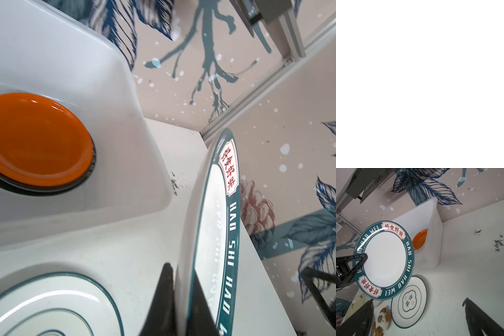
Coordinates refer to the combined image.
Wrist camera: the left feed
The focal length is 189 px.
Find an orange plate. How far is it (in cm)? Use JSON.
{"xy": [31, 139], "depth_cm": 29.0}
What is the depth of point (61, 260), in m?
0.26
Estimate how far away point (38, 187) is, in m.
0.27
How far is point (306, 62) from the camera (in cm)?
60.6
